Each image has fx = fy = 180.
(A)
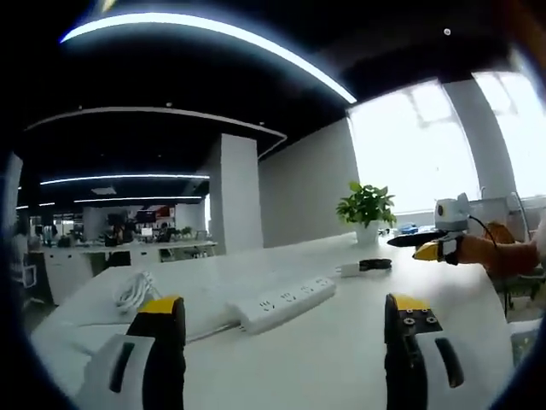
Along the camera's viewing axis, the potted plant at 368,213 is 910 millimetres out.
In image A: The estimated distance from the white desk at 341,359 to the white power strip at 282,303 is 141 millimetres.
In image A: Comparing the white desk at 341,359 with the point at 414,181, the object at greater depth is the point at 414,181.
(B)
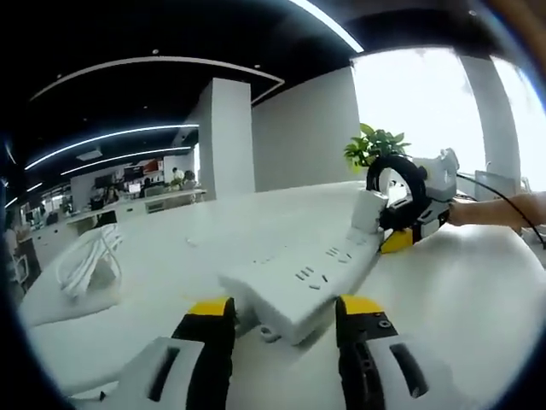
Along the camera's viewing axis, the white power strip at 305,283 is 124 millimetres out.
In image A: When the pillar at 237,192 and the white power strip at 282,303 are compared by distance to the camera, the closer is the white power strip.
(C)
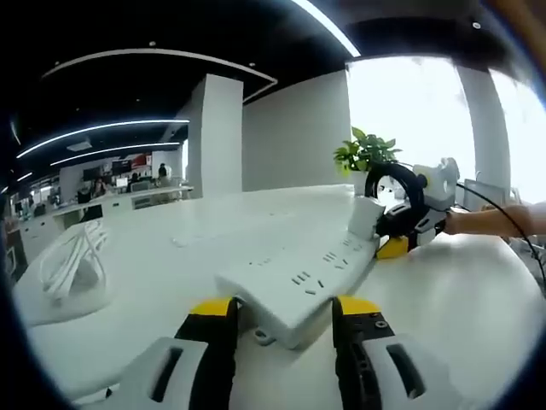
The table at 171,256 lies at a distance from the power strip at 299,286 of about 194 millimetres.
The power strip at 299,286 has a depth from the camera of 119 millimetres.
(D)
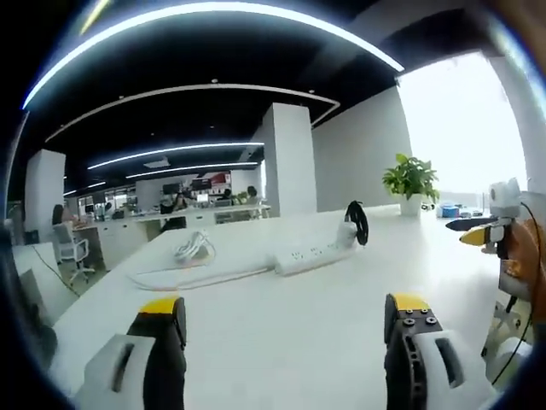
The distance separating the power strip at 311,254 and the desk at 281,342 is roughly 217 millimetres.
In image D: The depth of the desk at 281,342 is 156 millimetres.
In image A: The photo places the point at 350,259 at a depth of 616 millimetres.
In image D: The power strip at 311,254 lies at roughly 357 millimetres from the camera.
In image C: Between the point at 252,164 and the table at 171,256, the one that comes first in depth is the table at 171,256.
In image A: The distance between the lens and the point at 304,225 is 3128 millimetres.
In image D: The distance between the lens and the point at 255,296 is 245 millimetres.
